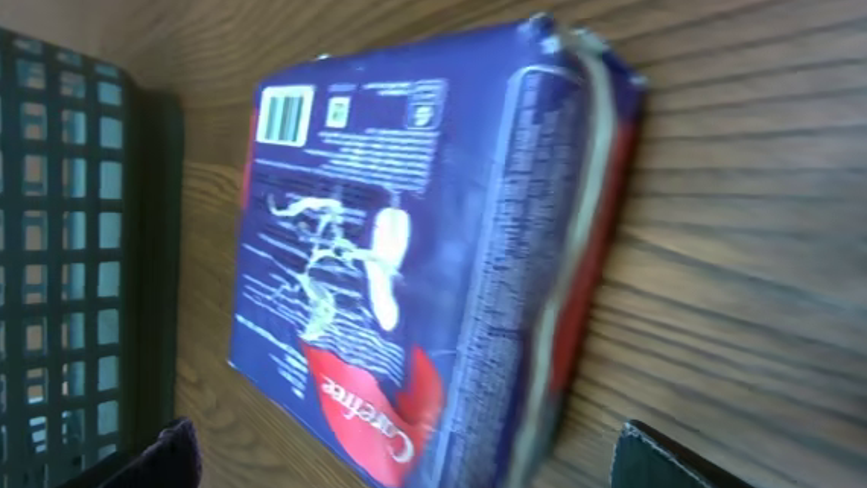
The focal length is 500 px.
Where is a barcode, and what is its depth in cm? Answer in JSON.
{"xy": [288, 101], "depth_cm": 16.0}
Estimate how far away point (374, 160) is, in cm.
13.2
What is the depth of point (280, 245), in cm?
16.3
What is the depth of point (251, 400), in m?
0.306
